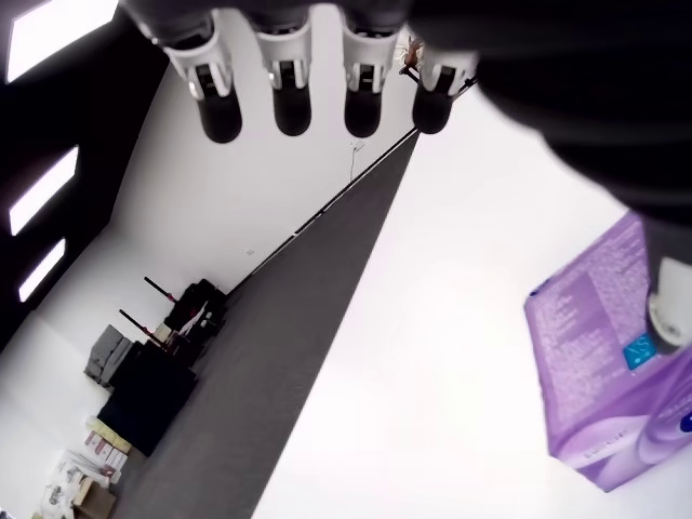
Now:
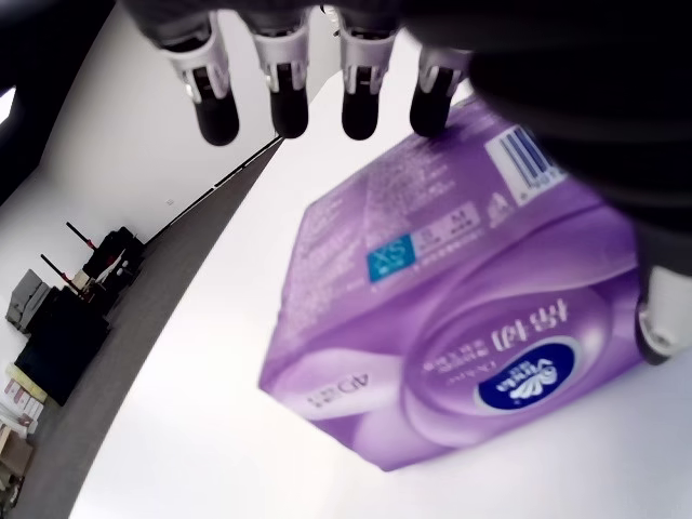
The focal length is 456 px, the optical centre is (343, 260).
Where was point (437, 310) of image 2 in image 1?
[673, 382]
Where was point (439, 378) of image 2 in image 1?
[663, 421]
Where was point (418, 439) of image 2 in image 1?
[638, 463]
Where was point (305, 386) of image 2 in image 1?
[585, 447]
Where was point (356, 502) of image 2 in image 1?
out of view
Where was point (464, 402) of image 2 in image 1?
[671, 432]
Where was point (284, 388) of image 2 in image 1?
[570, 451]
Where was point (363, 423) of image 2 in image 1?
[609, 461]
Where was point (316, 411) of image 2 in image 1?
[585, 461]
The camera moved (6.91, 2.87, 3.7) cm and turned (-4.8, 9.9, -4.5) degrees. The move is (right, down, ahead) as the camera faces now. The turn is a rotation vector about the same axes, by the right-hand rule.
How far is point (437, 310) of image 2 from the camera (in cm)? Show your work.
Same point in image 1: (673, 382)
Lens distortion: too large to triangulate
Depth ≈ 10.1 cm
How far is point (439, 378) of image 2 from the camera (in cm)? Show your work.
Same point in image 1: (663, 421)
Lens distortion: too large to triangulate
Depth ≈ 11.2 cm
